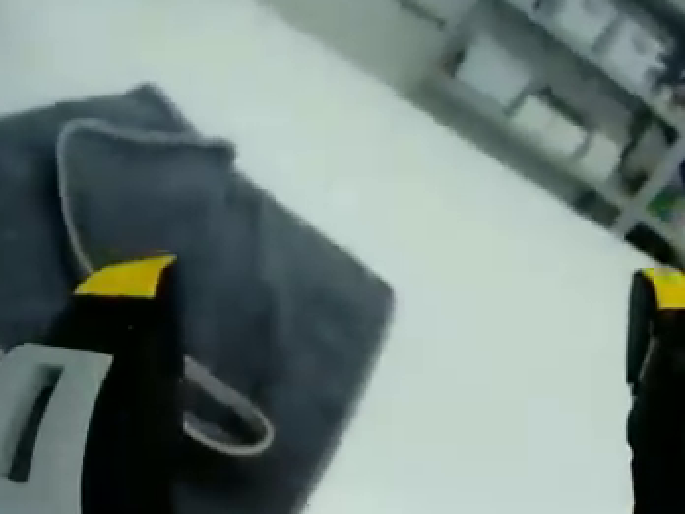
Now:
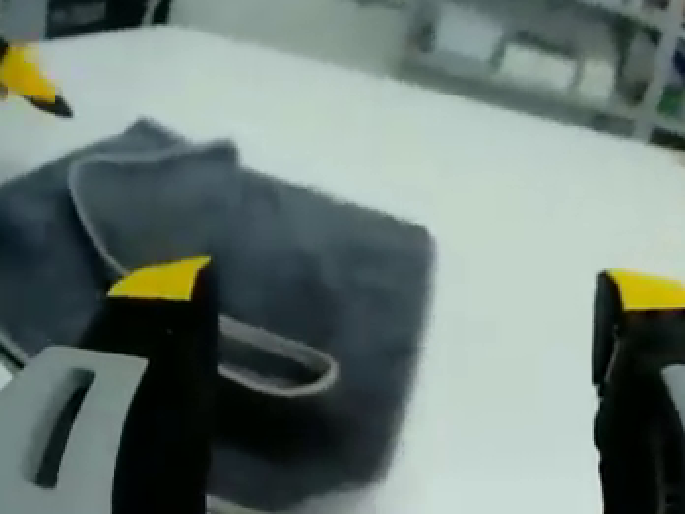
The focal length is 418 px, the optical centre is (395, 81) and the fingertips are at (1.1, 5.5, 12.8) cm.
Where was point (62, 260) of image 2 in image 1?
[30, 231]
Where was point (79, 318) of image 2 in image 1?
[40, 303]
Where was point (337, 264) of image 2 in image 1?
[296, 305]
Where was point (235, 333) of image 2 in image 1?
[186, 366]
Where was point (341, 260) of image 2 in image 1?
[301, 302]
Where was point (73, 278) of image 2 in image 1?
[39, 255]
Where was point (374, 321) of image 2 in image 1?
[315, 375]
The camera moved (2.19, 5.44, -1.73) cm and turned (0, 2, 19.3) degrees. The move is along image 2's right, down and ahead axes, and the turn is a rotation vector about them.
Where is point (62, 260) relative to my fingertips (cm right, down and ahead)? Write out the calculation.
Match in image 1: (30, 231)
Lens distortion: too large to triangulate
Estimated depth ≈ 19.8 cm
Right of the camera ≈ -22.9 cm
Down from the camera ≈ 12.3 cm
From the fingertips = (right, down, depth) - fingertips = (-22.9, 12.3, 19.8) - (1.1, 5.5, 12.8) = (-24.0, 6.8, 7.0) cm
Would the fingertips close on that exact spot? no
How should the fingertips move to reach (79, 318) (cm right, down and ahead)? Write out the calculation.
Match in image 1: (40, 303)
Lens distortion: too large to triangulate
Estimated depth ≈ 16.7 cm
Right of the camera ≈ -19.1 cm
Down from the camera ≈ 14.3 cm
From the fingertips = (right, down, depth) - fingertips = (-19.1, 14.3, 16.7) - (1.1, 5.5, 12.8) = (-20.2, 8.8, 3.9) cm
Would the fingertips close on that exact spot? no
